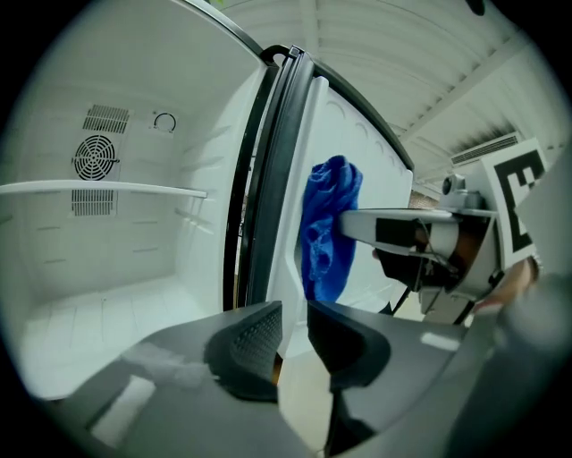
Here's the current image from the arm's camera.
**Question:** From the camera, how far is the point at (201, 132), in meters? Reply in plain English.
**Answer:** The point at (201, 132) sits about 0.165 m away.

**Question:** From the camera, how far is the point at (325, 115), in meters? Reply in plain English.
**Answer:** The point at (325, 115) sits about 0.142 m away.

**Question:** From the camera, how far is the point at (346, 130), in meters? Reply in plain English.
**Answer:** The point at (346, 130) sits about 0.163 m away.

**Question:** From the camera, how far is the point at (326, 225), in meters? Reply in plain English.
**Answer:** The point at (326, 225) sits about 0.125 m away.

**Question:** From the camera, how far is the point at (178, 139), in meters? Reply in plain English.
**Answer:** The point at (178, 139) sits about 0.200 m away.

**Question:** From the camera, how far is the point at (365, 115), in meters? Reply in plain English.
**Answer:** The point at (365, 115) sits about 0.168 m away.

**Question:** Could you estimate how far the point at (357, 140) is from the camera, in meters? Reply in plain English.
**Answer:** About 0.178 m.

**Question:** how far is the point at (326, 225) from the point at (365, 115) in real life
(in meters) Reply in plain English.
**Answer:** I get 0.216 m.

